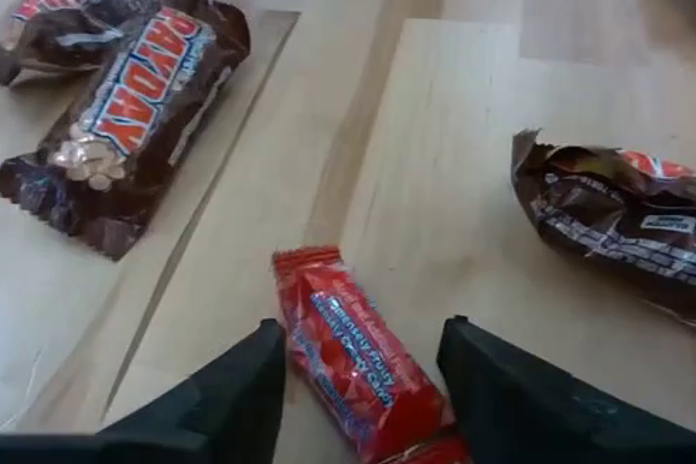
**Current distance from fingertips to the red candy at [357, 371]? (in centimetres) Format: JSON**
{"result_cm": 1.5}

